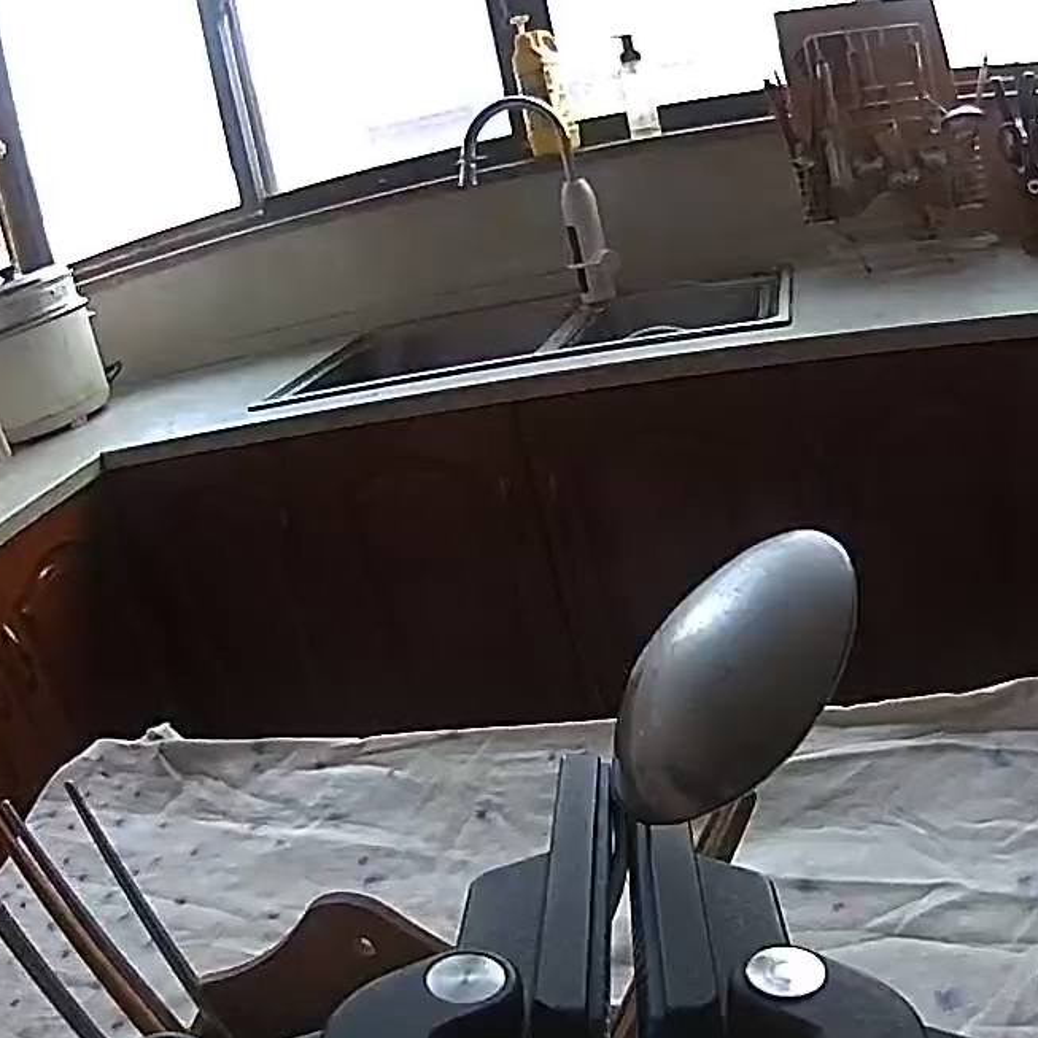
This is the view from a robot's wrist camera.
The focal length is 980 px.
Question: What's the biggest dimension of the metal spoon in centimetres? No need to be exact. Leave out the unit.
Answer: 4

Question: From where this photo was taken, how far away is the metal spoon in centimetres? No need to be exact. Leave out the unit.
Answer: 10

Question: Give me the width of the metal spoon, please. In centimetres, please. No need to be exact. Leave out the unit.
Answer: 2

